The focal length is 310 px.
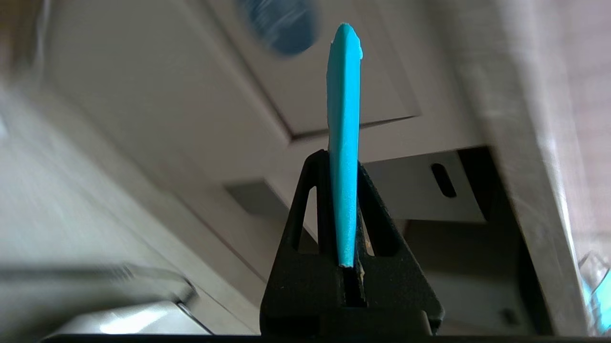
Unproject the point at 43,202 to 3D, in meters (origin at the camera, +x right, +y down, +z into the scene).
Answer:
(-0.580, 0.064, 0.689)

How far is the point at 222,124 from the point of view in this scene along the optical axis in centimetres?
49.4

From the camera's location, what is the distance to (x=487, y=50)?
0.213 metres

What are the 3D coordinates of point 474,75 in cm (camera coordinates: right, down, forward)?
(12.5, -7.3, 23.0)

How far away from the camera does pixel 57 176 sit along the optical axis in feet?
2.342

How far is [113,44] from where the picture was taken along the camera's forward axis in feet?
1.524

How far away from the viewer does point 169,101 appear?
0.513 meters

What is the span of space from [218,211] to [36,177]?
432mm

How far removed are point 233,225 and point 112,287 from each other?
35.0 cm

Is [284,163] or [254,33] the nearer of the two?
[254,33]

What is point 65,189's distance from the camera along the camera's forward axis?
2.358ft

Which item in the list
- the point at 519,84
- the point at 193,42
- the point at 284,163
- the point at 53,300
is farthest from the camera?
the point at 53,300

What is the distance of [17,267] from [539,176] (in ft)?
2.948

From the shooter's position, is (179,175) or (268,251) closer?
(179,175)

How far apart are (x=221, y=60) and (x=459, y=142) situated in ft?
0.987

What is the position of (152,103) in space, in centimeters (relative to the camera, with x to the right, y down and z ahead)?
(-26.4, -12.2, 54.0)

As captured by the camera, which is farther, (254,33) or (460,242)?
(460,242)

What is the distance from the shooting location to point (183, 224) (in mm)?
897

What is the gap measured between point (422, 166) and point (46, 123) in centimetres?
81.8

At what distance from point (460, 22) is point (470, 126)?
119 millimetres

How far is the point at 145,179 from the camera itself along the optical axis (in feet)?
2.711

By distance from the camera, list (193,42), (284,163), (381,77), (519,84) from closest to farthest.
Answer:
(519,84)
(381,77)
(193,42)
(284,163)

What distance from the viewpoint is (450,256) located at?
0.774 meters
